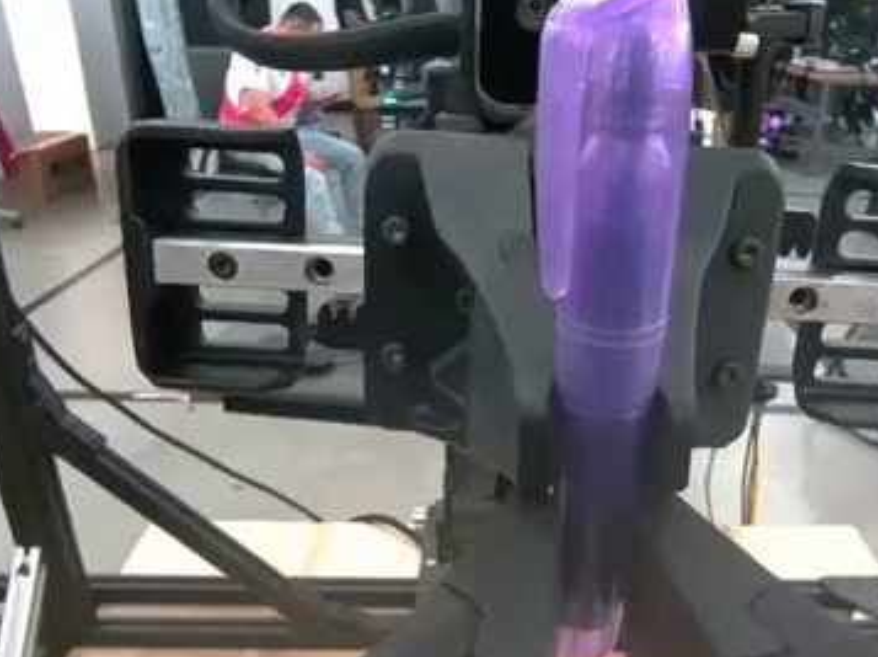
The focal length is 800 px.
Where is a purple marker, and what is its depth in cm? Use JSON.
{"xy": [616, 94], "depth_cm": 7.8}
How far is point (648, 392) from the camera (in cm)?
9.2
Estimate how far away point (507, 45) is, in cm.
17.2
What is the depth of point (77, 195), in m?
5.520
